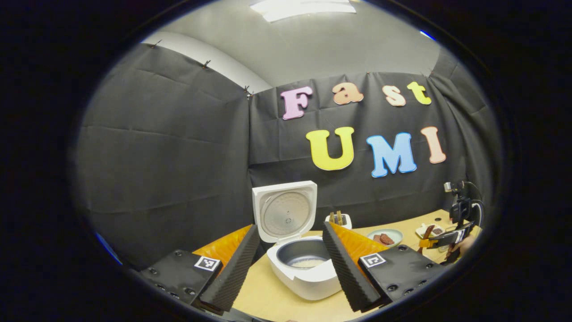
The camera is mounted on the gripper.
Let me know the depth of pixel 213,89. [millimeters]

about 902 millimeters

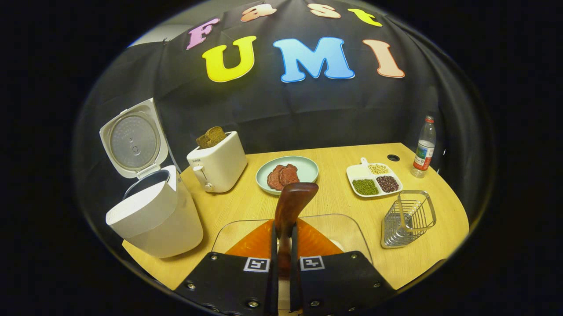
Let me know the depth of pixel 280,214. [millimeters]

about 110 millimeters

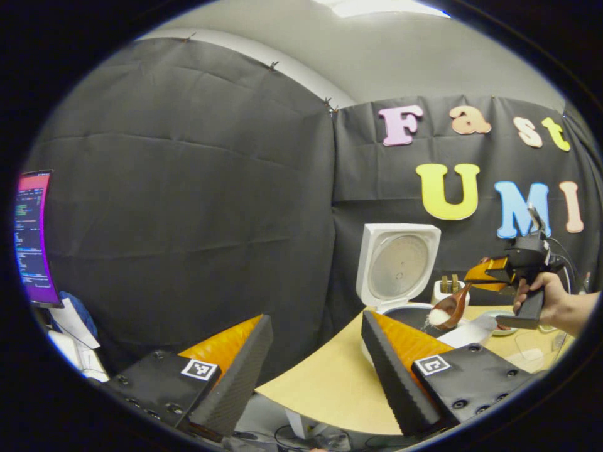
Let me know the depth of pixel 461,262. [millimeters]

about 735 millimeters

